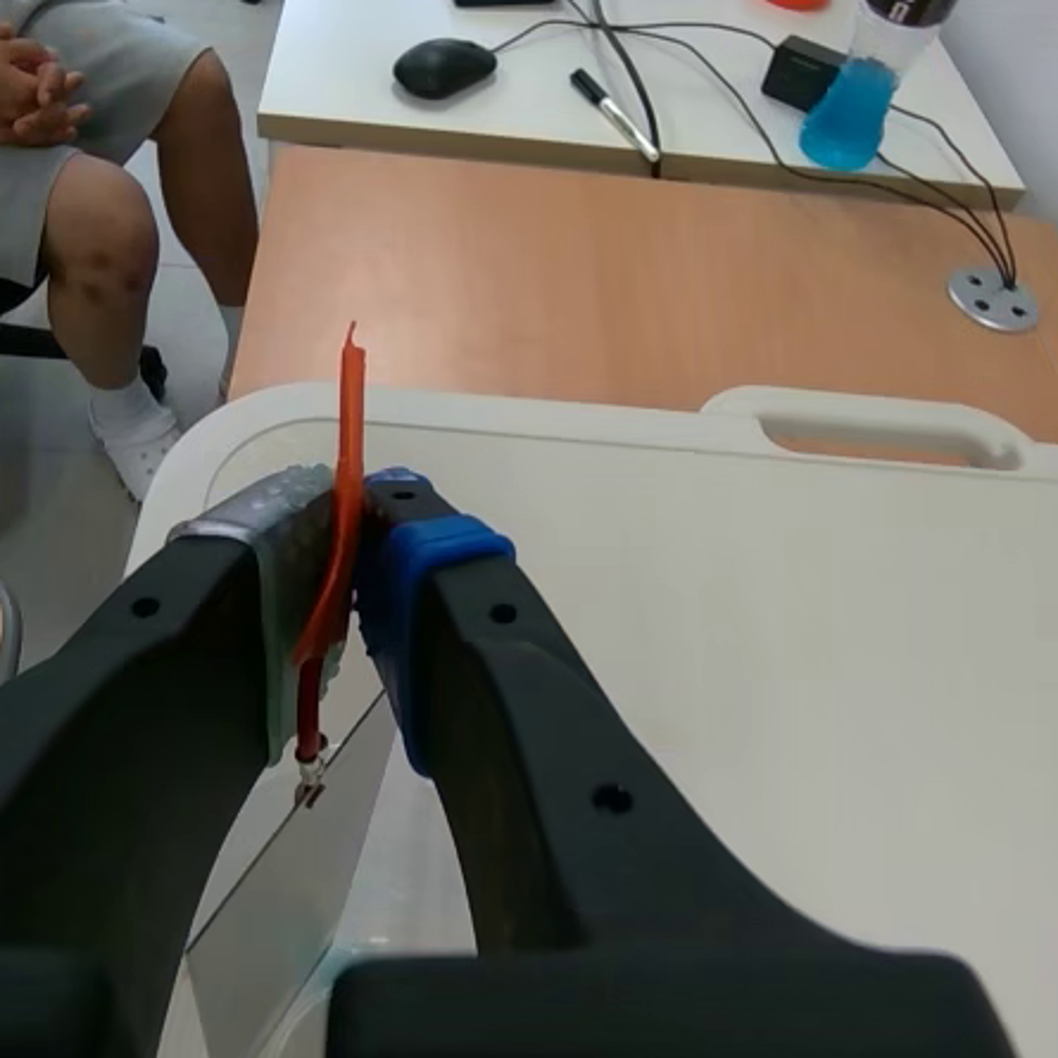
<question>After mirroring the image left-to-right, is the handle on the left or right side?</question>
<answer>Left.</answer>
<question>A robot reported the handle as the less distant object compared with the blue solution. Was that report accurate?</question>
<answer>Yes.</answer>
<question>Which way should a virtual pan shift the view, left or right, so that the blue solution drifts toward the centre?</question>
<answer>Right.</answer>
